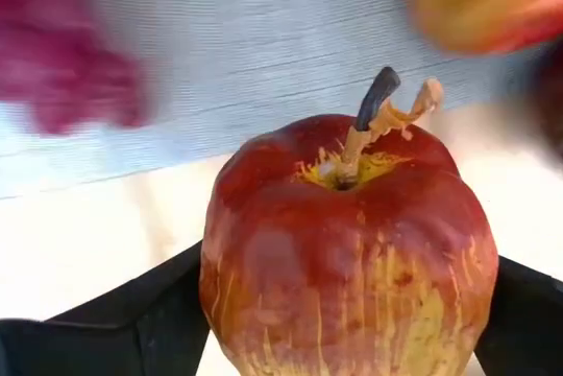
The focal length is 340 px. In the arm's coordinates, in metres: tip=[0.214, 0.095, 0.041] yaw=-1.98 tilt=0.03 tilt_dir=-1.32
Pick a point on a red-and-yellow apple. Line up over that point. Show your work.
Red-and-yellow apple: at (349, 240)
Where the gripper would land: (338, 248)
Offset right in the picture ~ -0.004 m
Offset up in the picture ~ 0.023 m
Picture right, in the arm's axes = (cos(yaw), sin(yaw)) = (cos(-1.98), sin(-1.98)) = (-0.398, -0.917)
Picture up, in the arm's axes = (-sin(yaw), cos(yaw)) = (0.917, -0.398)
Move = offset right * picture right + offset up * picture up = -0.004 * (-0.398, -0.917) + 0.023 * (0.917, -0.398) = (0.023, -0.005) m
Goal = tip + move = (0.214, 0.095) + (0.023, -0.005) = (0.237, 0.090) m
Length of the move = sqrt(0.023**2 + (-0.005)**2) = 0.024 m
Lined up before the move (within 0.02 m)? 0.024 >= 0.02, so no
